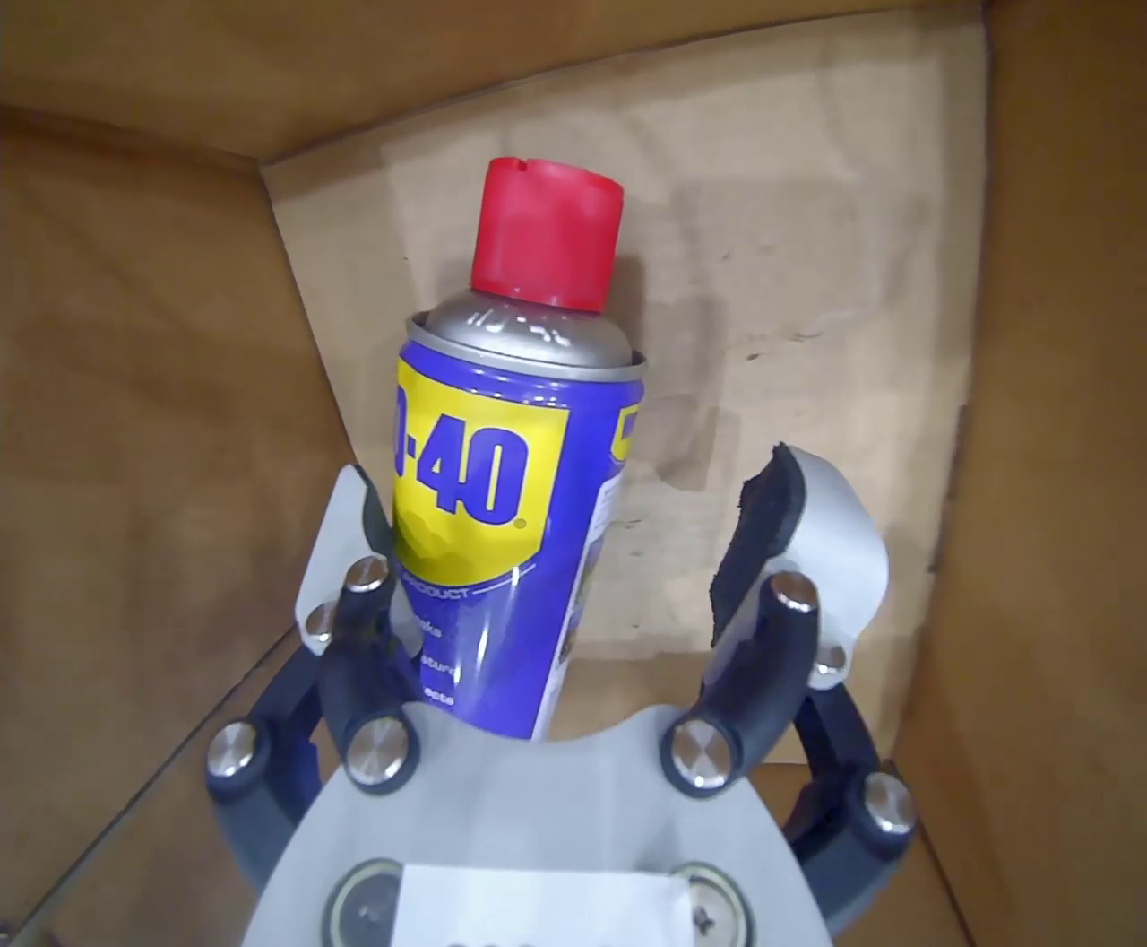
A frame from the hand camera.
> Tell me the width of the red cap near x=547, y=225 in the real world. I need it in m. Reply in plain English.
The real width of the red cap near x=547, y=225 is roughly 0.029 m.
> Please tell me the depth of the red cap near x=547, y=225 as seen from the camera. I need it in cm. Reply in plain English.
The z-distance from the camera to the red cap near x=547, y=225 is 8.4 cm.
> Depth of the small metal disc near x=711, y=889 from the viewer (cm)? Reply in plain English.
In camera coordinates, the small metal disc near x=711, y=889 has a depth of 4.6 cm.
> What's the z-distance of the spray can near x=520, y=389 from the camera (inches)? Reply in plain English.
Looking through the camera, the spray can near x=520, y=389 is about 3.3 in away.
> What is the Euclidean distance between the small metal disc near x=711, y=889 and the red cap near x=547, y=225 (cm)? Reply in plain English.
Straight-line distance, the small metal disc near x=711, y=889 to the red cap near x=547, y=225: 10.6 cm.
